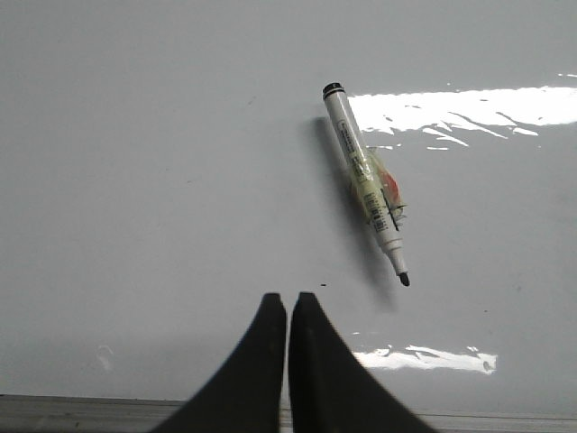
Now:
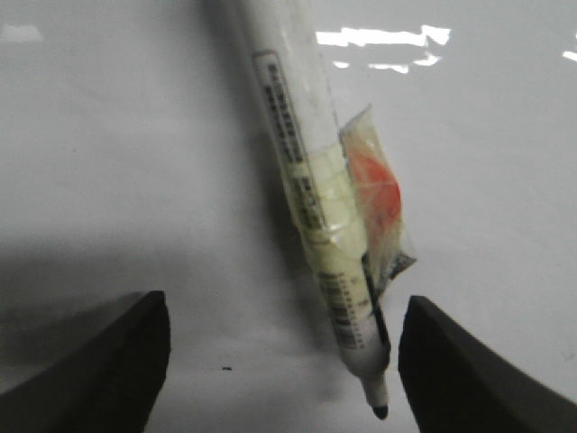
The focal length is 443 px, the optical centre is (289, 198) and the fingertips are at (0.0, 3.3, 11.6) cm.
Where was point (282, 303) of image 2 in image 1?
[351, 247]
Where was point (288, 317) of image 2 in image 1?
[355, 255]
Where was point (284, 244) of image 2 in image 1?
[351, 215]
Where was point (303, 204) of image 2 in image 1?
[355, 167]
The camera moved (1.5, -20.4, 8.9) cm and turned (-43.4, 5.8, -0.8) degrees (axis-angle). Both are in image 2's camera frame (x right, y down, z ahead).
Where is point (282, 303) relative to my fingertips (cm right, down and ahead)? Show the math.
Match in image 1: (351, 247)
Lens distortion: small
With the camera's turn undone = (351, 247) rotated by (43.4, -5.8, 0.8) degrees = (315, -135)
Parallax in y = -135 − 303 = -438 px
Pixels from centre = -135 − 198 = -333 px
Depth = (focal length × move down − pixels from centre × move ahead) / parallax = (443 × (-20.4) − (-333) × 8.9) / (-438) = (-9037.2 − (-2963.7)) / (-438) = -6073.5 / (-438) = 13.9 cm
Right of the camera = (x − centre x) × depth / focal length = (282 − 289) × 13.9 / 443 = -0.2 cm
Down from the camera = (y − centre y) × depth / focal length = (303 − 198) × 13.9 / 443 = 3.3 cm
From the fingertips = (right, down, depth) − fingertips = (-0.2, 3.3, 13.9) − (0.0, 3.3, 11.6) = (-0.2, 0.0, 2.3) cm
Is that point where the fingertips would close? no
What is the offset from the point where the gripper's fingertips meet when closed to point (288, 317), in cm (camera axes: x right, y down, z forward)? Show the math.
Match in image 1: (355, 255)
Lens distortion: small
With the camera's turn undone = (355, 255) rotated by (43.4, -5.8, 0.8) degrees = (319, -123)
Parallax in y = -123 − 317 = -440 px
Pixels from centre = -123 − 198 = -321 px
Depth = (focal length × move down − pixels from centre × move ahead) / parallax = (443 × (-20.4) − (-321) × 8.9) / (-440) = (-9037.2 − (-2856.9)) / (-440) = -6180.3 / (-440) = 14.0 cm
Right of the camera = (x − centre x) × depth / focal length = (288 − 289) × 14.0 / 443 = 0.0 cm
Down from the camera = (y − centre y) × depth / focal length = (317 − 198) × 14.0 / 443 = 3.8 cm
From the fingertips = (right, down, depth) − fingertips = (0.0, 3.8, 14.0) − (0.0, 3.3, 11.6) = (0.0, 0.5, 2.4) cm
Is that point where the fingertips would close? no
